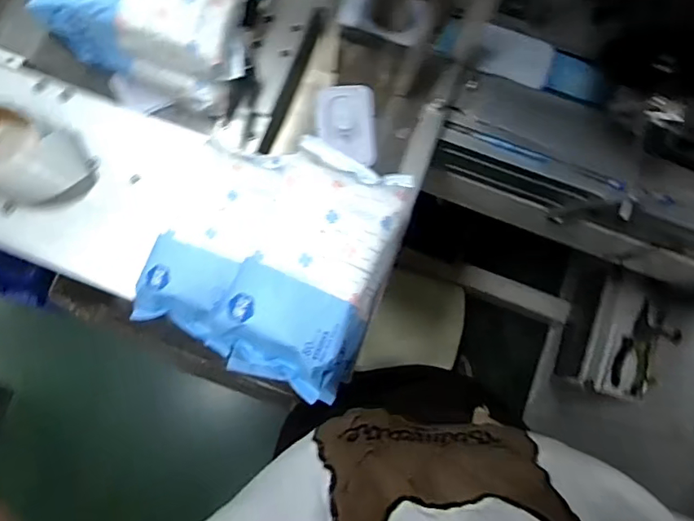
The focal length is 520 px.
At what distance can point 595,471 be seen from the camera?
327mm

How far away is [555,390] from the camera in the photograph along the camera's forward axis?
1206mm

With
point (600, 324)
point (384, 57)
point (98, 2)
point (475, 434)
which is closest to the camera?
point (475, 434)

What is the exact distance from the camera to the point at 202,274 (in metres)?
0.445

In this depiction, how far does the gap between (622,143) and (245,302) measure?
0.461 metres

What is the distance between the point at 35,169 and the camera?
1.526ft

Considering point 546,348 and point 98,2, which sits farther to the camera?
point 546,348

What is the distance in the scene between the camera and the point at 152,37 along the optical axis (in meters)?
0.447

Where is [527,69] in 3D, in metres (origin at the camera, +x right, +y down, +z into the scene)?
(0.208, -0.223, 0.625)

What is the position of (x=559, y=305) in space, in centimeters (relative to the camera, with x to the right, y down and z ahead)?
(49.0, 10.3, 128.2)

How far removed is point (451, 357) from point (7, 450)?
3.846ft

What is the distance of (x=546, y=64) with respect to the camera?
0.623m

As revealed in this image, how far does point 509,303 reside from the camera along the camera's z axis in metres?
1.267

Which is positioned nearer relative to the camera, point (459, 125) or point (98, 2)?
point (98, 2)

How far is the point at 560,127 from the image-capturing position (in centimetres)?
61.9

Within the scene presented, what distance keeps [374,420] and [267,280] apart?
12.5 centimetres

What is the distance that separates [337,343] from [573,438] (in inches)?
38.15

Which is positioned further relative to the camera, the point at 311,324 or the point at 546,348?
the point at 546,348

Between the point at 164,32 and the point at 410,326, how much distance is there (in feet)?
3.016

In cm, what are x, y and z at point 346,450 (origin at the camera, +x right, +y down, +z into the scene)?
(-0.2, 11.5, 32.3)

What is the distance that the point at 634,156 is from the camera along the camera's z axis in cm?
59.3

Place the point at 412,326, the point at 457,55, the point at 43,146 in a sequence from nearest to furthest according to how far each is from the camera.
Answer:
the point at 43,146
the point at 457,55
the point at 412,326

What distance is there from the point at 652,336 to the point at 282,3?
816 mm
